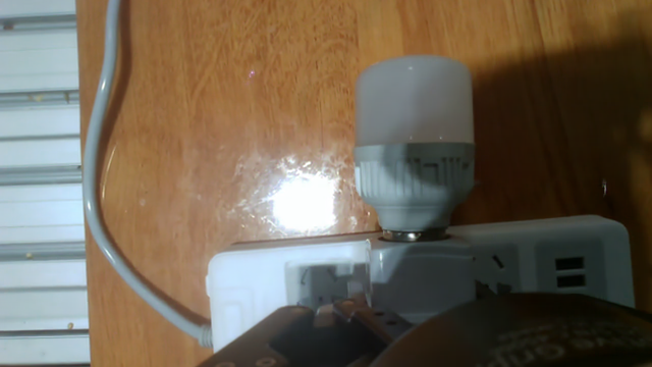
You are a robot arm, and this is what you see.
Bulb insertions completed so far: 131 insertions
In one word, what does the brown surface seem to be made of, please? Wood
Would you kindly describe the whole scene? A white light bulb stands upright in a holder plugged into a white power strip on a shiny brown wooden surface. A pale cable curves along the left side, next to a white slatted area. Dark gripper parts show at the bottom, and a bright reflection shines on the wood.
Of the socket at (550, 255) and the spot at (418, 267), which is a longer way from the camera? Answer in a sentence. Between the socket at (550, 255) and the spot at (418, 267), the more distant from the lens is the socket.
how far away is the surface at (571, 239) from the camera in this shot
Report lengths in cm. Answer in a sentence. The range from the camera to the surface at (571, 239) is 23.2 cm.
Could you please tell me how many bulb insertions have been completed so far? So far, 131 insertions have been completed.
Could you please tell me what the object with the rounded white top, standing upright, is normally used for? Giving light
